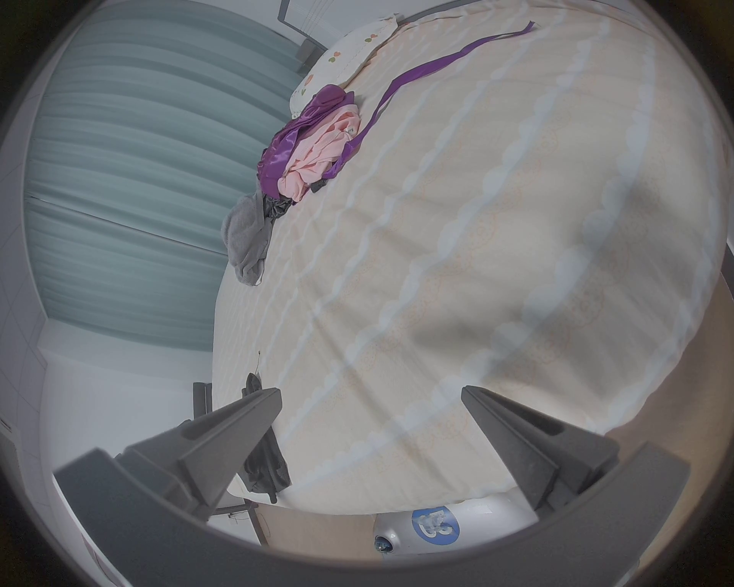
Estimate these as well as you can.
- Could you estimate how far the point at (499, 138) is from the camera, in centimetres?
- 11.2 centimetres.
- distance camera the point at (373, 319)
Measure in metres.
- 0.172 metres.
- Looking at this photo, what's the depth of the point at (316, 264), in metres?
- 0.264 metres.
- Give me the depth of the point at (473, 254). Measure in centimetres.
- 11.9 centimetres.
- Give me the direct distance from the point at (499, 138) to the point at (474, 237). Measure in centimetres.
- 9.1 centimetres.
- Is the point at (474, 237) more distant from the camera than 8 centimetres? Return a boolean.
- True
